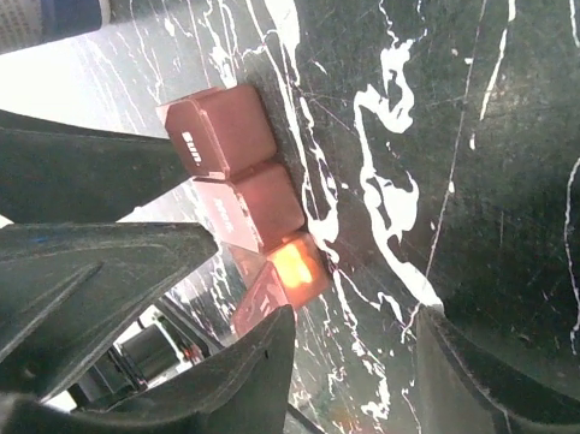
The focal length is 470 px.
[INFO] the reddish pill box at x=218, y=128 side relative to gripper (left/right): Left.
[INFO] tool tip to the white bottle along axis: 12.0 cm.
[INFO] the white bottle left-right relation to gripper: Left.
